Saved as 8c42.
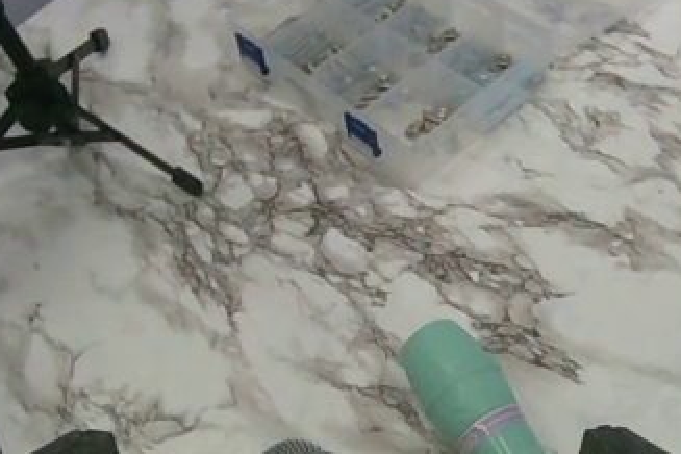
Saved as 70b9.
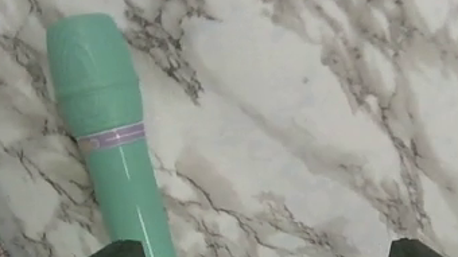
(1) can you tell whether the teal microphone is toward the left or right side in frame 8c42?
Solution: right
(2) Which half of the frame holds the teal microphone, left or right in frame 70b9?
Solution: left
